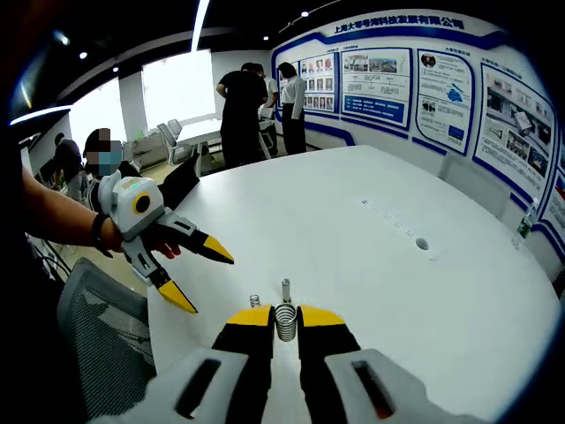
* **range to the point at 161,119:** 311.3cm
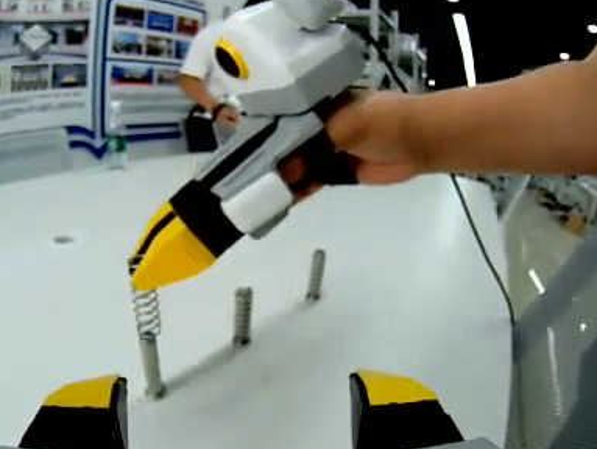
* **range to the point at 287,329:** 31.3cm
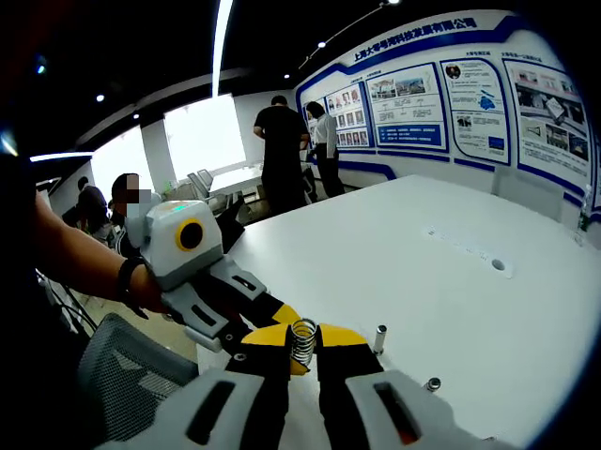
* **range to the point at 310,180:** 251.6cm
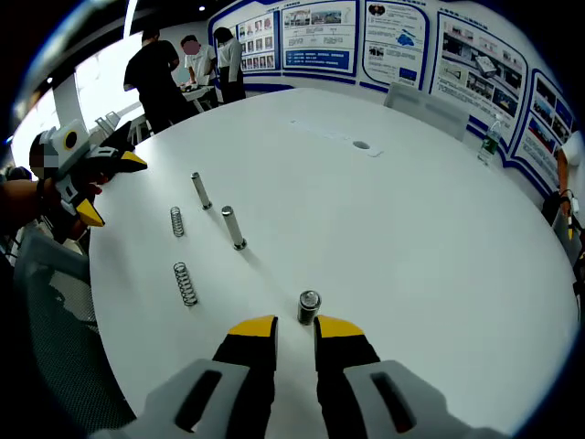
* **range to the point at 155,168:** 35.7cm
